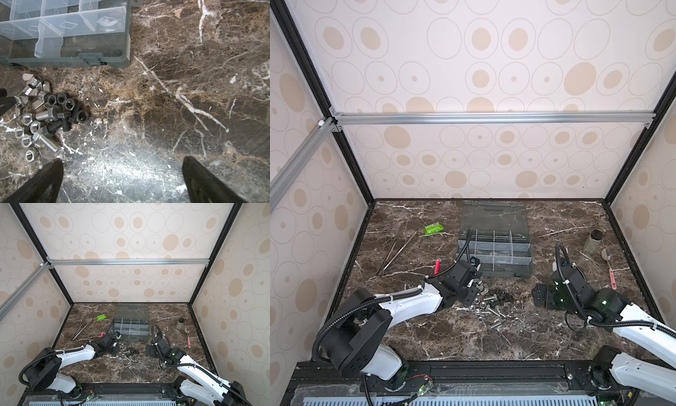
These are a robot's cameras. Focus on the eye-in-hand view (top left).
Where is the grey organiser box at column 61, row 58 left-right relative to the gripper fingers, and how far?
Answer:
left by 96mm
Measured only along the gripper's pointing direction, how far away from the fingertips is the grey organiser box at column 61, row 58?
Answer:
140mm
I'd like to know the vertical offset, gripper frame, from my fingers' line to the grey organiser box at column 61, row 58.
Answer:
up by 42mm
